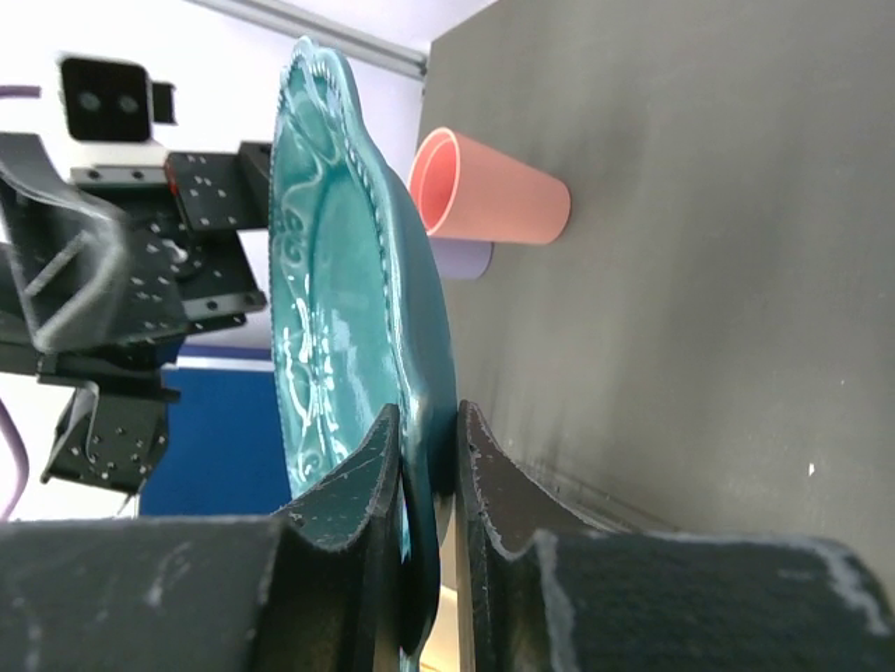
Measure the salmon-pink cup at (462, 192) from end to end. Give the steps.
Real size: about 14.3 cm
Opposite edges: (411, 169), (558, 235)
Size in the image = sqrt((558 - 411)^2 + (235 - 169)^2) = 161 px
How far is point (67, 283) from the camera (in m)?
0.216
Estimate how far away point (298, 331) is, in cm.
25.1
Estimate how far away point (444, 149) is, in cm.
46.2
